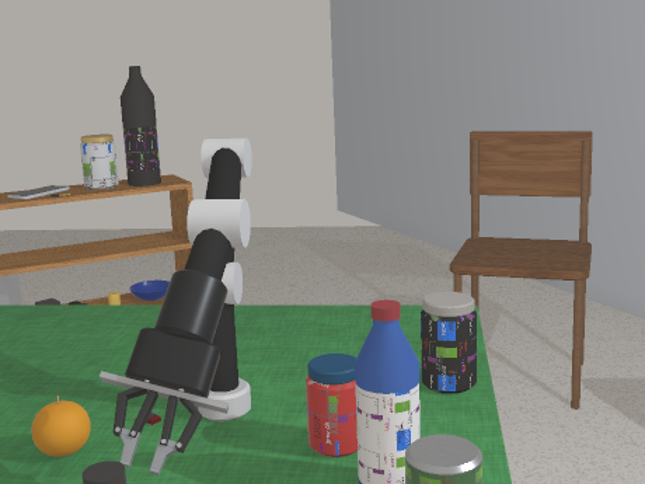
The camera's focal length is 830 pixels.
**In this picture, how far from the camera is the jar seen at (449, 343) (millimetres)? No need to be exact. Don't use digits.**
One thousand ninety-four millimetres

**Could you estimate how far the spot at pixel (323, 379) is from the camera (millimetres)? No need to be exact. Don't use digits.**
Nine hundred thirty-eight millimetres

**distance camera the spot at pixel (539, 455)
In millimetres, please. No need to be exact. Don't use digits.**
Two thousand four hundred five millimetres

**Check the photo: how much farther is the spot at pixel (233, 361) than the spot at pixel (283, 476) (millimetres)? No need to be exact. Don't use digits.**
One hundred forty-two millimetres

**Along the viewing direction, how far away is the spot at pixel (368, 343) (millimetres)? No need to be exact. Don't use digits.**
Eight hundred forty-four millimetres

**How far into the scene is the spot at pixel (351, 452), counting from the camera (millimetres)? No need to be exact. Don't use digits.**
Nine hundred fifty-eight millimetres

